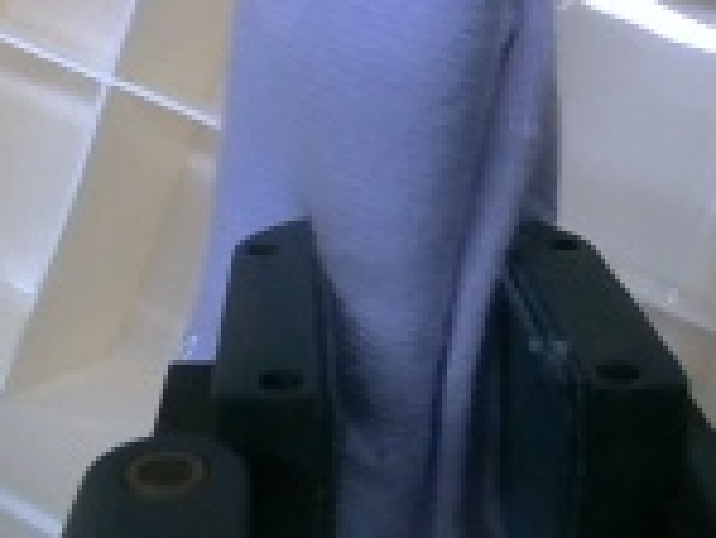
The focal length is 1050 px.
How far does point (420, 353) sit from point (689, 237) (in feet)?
0.431

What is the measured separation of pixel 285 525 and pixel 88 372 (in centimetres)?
15.5

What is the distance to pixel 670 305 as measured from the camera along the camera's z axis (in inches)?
8.13

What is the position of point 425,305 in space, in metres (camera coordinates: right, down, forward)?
(0.006, 0.003, 0.094)

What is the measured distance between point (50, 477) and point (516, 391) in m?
0.107

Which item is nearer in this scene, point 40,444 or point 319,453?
point 319,453

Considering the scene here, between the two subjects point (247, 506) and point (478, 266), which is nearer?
point (247, 506)

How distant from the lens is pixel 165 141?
0.217 meters

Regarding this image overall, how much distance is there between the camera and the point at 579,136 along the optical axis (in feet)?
0.701

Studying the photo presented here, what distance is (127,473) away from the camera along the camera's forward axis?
69mm

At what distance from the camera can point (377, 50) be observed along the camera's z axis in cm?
9.2

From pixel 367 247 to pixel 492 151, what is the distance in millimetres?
15

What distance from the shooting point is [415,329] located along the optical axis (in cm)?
9.4

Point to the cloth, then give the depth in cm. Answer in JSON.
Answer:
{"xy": [377, 103], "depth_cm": 9.2}

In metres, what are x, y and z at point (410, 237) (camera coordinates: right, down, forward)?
(0.005, -0.003, 0.093)

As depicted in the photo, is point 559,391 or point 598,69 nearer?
point 559,391

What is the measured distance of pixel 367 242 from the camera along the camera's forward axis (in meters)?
0.094

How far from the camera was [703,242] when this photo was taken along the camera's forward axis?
209 mm
